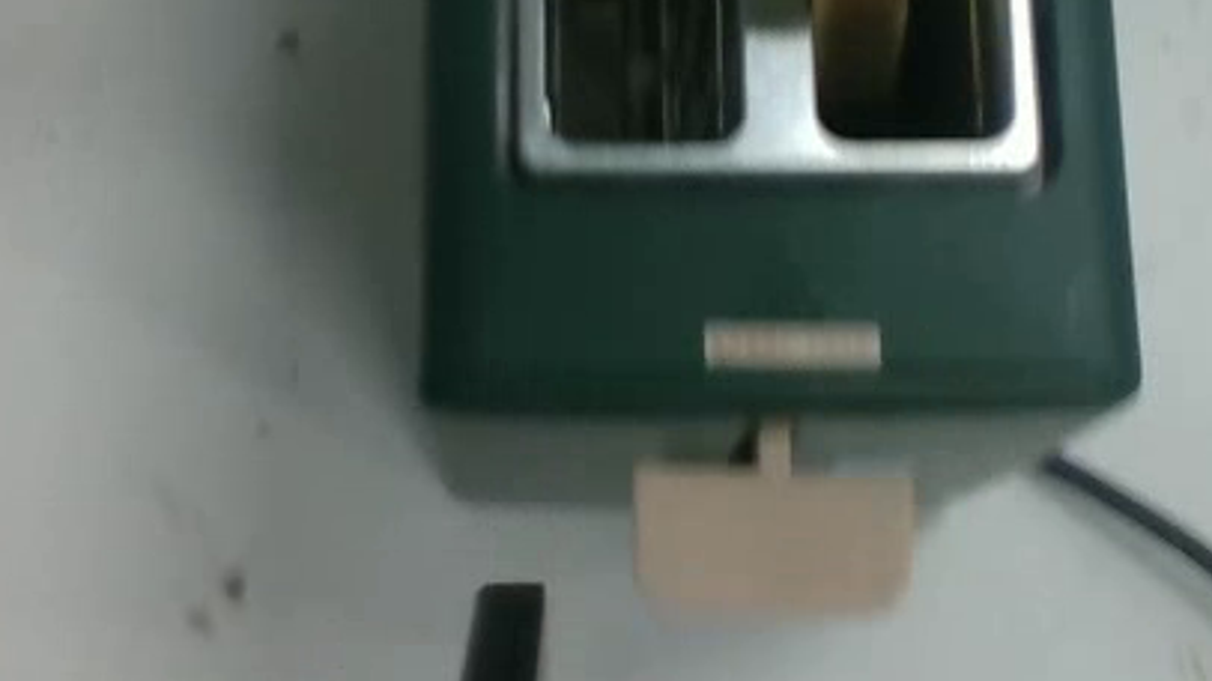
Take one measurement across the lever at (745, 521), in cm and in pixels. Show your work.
Physical size ≈ 5.0 cm
Edge pixels: (637, 521), (917, 521)
Size in the image = 917 − 637 = 280 px
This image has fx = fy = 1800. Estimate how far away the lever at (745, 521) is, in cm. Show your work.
Distance from the camera = focal length × physical size / size in the image = 1800 × 5.0 / 280 = 32.1 cm
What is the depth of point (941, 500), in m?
0.439
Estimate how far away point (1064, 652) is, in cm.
46.2
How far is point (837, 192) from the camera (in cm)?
31.7
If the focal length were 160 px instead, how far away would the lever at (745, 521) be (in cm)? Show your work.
Distance from the camera = focal length × physical size / size in the image = 160 × 5.0 / 280 = 2.9 cm
